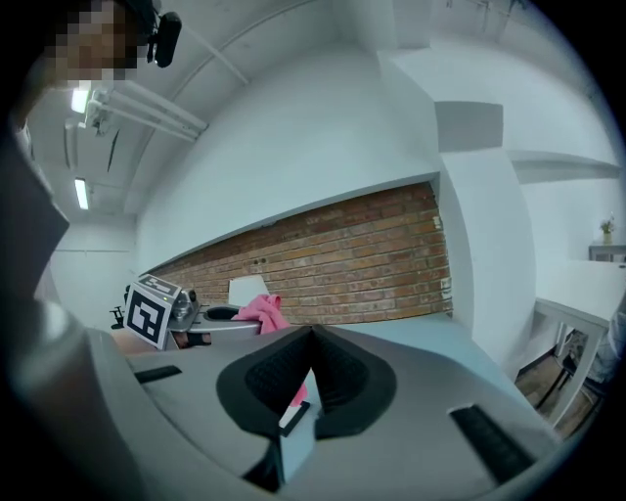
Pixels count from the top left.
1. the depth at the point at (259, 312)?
18.7 cm
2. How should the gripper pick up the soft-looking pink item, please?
Pinch a raised fold gently, then lift slowly.
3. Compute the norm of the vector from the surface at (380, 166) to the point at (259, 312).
68.7 cm
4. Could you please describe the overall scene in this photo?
This is a wide fisheye view of a bright indoor room with white walls and a section of exposed brick. Dark gripper fingers are in the foreground, with a light-coloured work surface beyond them. Part of a person is visible on the left, and a white table stands on the right.
